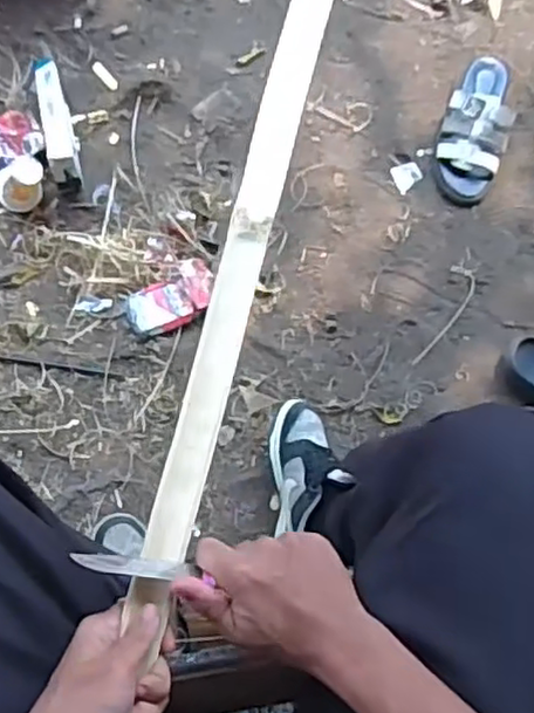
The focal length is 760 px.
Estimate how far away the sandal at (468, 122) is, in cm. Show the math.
Endpoints: (496, 57), (452, 204)
Actual size ≈ 23.8 cm
Size in pixels = √((496 − 452)² + (204 − 57)²) = 153 px
Distance = focal length × actual size ÷ size in pixels = 760 × 23.8 ÷ 153 = 118.2 cm
